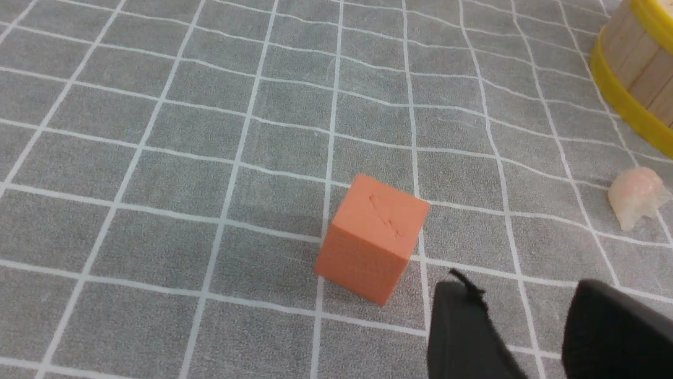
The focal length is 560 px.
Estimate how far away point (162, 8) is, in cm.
37.1
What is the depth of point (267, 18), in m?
0.39
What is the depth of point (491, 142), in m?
0.34
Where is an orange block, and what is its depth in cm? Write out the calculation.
Pixel: (373, 239)
Edges: (348, 289), (394, 188)
Span in the image = √((394 - 348)² + (289 - 188)²) = 111 px
Actual span ≈ 4.8 cm
Depth = focal length · actual span / span in the image = 560 · 4.8 / 111 = 24.2 cm
